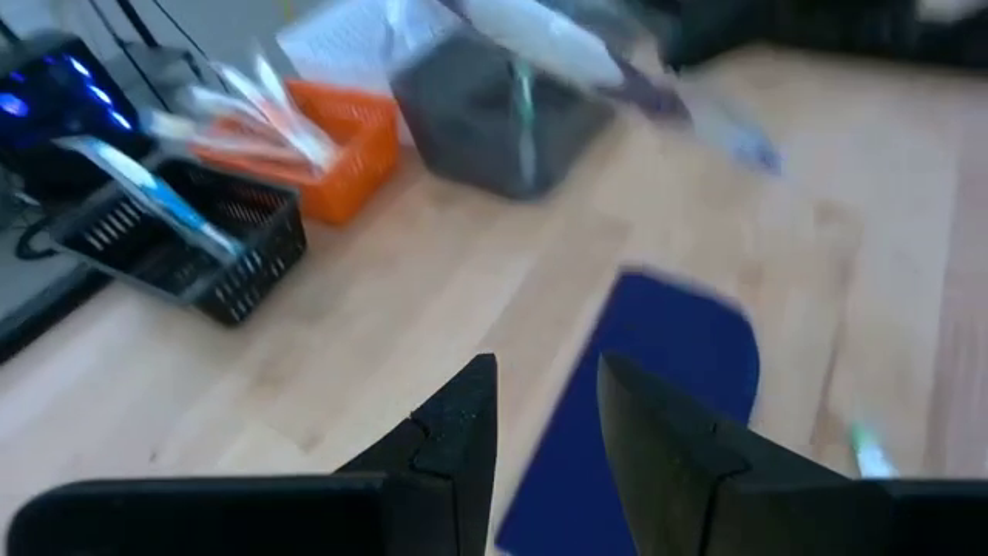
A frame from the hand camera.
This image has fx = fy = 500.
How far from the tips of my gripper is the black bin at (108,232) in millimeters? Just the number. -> 413
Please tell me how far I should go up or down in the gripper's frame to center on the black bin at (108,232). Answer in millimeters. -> down: 37
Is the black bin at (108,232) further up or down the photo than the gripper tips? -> up
